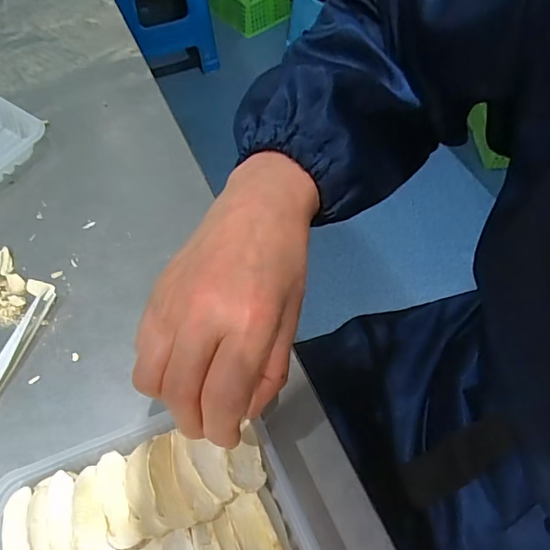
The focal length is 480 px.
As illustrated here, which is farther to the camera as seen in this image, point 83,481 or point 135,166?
point 135,166

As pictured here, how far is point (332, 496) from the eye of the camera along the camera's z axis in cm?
27.6

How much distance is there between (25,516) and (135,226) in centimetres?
22.7

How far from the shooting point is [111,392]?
0.31 m

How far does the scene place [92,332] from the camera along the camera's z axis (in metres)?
0.33

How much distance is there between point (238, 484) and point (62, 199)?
0.934ft

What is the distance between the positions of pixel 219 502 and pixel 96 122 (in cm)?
36.5

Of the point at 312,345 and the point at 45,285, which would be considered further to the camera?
the point at 312,345

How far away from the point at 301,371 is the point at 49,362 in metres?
0.17

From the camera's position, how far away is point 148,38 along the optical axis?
1.46 metres

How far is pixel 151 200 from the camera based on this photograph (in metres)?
0.41

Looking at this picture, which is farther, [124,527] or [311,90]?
[311,90]

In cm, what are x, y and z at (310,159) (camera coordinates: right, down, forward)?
(1.6, -5.8, 26.9)

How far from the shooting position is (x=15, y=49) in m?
0.51

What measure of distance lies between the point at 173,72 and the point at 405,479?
1.51 metres

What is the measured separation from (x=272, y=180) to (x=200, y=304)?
8.4 cm

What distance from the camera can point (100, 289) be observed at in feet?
1.15

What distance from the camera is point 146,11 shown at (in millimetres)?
1637

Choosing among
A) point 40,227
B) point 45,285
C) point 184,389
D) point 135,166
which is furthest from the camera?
point 135,166

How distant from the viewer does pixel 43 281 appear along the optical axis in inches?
13.88

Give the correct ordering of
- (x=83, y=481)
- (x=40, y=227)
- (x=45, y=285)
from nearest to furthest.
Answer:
(x=83, y=481)
(x=45, y=285)
(x=40, y=227)

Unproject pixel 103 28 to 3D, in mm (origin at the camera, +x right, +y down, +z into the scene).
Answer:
(-182, -251, 527)

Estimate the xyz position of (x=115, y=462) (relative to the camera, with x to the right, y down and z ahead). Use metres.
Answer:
(-0.090, 0.105, 0.250)
